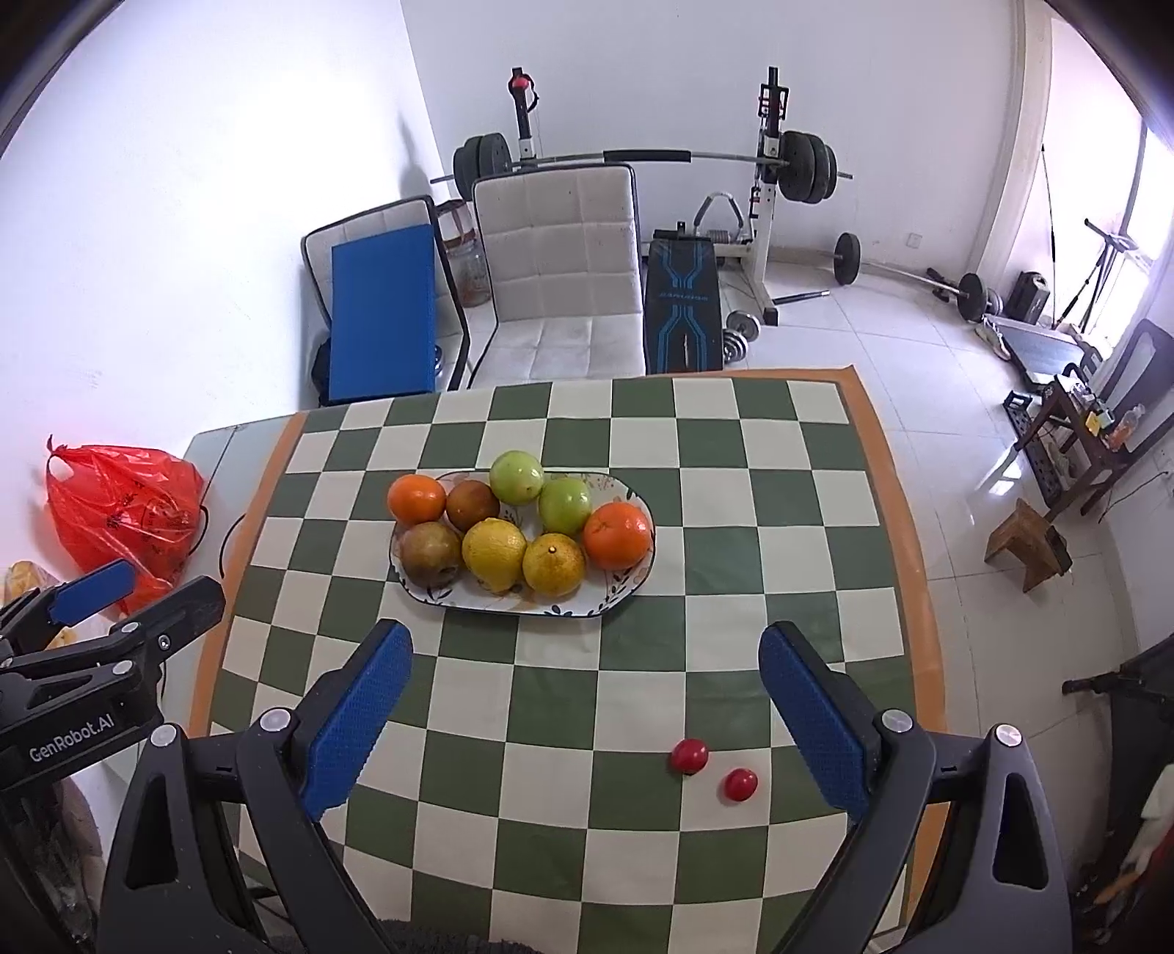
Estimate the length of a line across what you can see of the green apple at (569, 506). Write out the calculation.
True size: about 5.0 cm
Edges: (538, 506), (591, 506)
Size in pixels = 591 - 538 = 53 px
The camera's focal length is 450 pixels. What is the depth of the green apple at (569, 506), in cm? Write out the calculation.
Distance from the camera = focal length * true size / size in pixels = 450 * 5.0 / 53 = 42.5 cm
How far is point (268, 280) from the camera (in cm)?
82.5
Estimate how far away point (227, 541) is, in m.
0.512
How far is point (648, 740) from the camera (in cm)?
34.9
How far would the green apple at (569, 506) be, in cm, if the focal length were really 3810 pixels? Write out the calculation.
Distance from the camera = focal length * true size / size in pixels = 3810 * 5.0 / 53 = 359.4 cm
